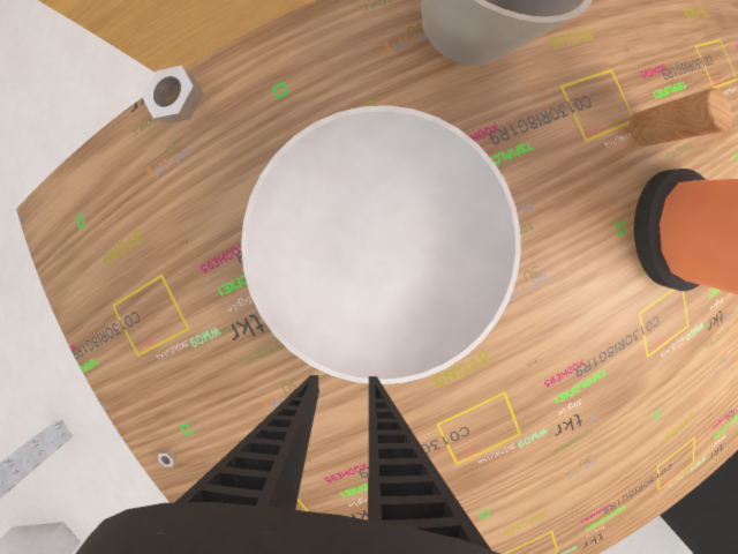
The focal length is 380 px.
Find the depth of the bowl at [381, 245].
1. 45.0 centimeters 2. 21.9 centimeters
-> 2
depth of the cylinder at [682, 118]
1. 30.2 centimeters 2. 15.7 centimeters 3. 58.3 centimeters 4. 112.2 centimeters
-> 2
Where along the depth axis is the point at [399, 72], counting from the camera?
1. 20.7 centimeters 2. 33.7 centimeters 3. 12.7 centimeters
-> 1
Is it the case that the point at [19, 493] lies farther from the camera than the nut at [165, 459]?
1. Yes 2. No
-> 1
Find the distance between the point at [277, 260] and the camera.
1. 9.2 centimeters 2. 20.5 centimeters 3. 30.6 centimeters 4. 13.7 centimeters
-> 2
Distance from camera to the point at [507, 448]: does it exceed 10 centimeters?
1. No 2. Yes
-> 2
